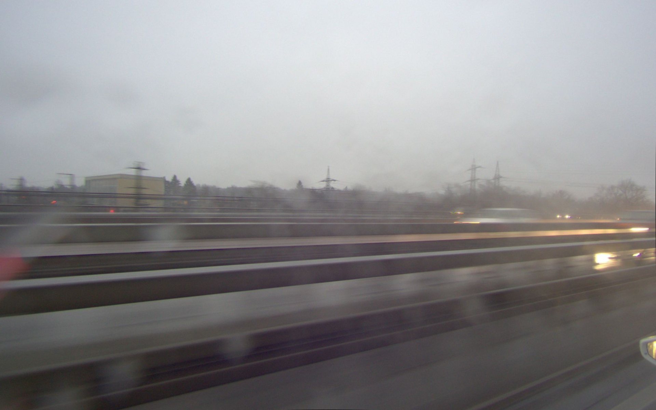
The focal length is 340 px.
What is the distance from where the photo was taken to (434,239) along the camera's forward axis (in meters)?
5.33

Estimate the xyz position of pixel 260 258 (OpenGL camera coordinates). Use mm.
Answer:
(-873, -606, -4180)

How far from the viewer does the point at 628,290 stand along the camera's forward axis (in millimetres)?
5753

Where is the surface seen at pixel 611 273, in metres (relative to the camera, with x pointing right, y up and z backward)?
(3.87, -0.87, -4.62)

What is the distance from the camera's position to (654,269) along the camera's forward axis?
5.38m

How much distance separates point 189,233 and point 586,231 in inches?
364

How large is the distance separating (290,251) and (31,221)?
2420 millimetres

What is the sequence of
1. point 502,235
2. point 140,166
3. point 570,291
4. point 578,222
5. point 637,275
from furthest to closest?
point 140,166
point 578,222
point 502,235
point 637,275
point 570,291

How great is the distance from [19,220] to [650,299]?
26.5 feet

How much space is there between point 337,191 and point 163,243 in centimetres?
2185

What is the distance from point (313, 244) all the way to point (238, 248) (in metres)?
1.01

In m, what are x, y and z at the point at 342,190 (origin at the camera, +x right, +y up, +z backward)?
(0.86, 1.24, -25.08)

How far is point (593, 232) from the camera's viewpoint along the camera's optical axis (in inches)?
314

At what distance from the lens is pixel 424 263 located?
3.21m

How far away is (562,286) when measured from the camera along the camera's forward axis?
401 cm

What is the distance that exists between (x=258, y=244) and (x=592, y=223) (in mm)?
7823

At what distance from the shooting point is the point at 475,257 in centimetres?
362

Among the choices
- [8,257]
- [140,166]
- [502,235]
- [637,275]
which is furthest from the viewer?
[140,166]

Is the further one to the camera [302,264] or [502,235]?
[502,235]

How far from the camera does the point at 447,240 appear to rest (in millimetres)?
5897

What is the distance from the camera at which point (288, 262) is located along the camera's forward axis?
156 inches

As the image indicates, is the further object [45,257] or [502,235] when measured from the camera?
[502,235]

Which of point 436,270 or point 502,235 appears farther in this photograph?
point 502,235
